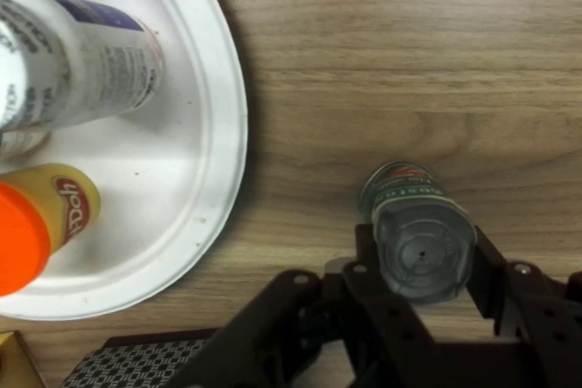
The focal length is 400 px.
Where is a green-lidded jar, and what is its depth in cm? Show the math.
Position in the image: (424, 232)
Endpoints: (377, 245), (467, 214)
Apparent span = sqrt((467 - 377)^2 + (245 - 214)^2) = 95 px
Real span ≈ 3.5 cm
Depth = focal length * real span / apparent span = 400 * 3.5 / 95 = 14.7 cm
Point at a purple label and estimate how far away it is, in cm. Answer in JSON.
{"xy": [104, 19], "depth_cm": 14.5}
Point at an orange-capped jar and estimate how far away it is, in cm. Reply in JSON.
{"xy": [49, 193], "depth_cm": 17.1}
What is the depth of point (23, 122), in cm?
11.6
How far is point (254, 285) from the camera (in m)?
0.229
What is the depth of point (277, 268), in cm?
22.5
